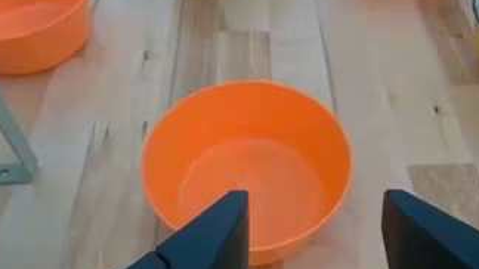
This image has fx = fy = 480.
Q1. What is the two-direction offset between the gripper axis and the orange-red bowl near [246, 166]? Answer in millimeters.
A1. left 30 mm and down 74 mm

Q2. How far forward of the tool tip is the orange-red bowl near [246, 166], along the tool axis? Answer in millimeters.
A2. 194 mm

